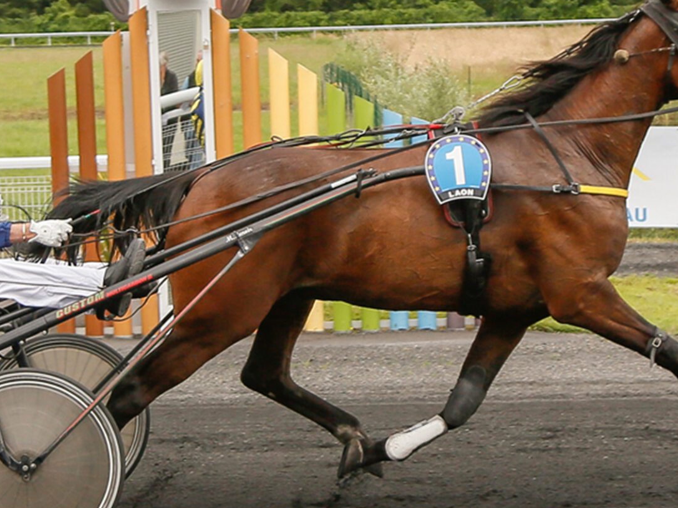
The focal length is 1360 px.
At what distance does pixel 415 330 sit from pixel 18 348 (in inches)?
168

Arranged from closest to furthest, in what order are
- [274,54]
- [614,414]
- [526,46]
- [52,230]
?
[52,230], [614,414], [274,54], [526,46]

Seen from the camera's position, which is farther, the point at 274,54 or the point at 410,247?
the point at 274,54

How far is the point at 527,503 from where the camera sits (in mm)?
5165

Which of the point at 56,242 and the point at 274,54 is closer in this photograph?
the point at 56,242

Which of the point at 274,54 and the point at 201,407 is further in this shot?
the point at 274,54

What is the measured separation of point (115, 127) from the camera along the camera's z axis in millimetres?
8550

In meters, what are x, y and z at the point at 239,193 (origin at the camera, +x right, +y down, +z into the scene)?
(-0.38, -0.23, 5.21)

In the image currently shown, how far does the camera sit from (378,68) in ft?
58.5

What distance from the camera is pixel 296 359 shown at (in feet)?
27.1

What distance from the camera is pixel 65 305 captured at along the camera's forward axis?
195 inches

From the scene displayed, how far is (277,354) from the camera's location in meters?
5.53

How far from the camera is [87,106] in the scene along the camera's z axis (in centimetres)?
851

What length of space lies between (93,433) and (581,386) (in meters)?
3.47

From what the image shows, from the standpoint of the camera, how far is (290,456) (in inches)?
236

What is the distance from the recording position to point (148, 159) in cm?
841

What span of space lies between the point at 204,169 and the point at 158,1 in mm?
3272

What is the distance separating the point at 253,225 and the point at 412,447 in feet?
3.42

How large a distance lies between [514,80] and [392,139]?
0.64 m

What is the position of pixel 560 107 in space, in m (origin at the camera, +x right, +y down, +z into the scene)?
(0.89, -0.59, 5.44)

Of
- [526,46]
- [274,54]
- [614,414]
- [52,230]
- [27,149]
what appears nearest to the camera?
[52,230]

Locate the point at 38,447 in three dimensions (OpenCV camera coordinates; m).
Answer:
(-1.03, 0.67, 4.69)

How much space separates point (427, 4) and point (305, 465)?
33.2m
